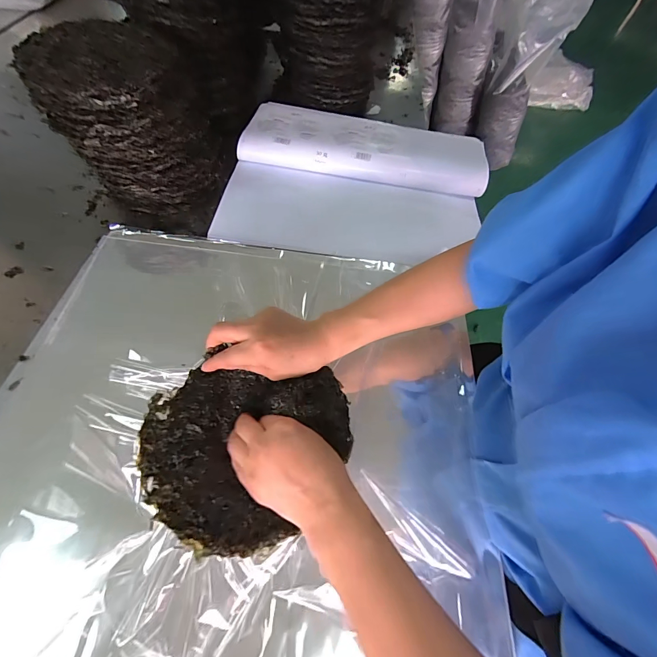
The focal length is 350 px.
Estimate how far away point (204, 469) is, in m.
0.319
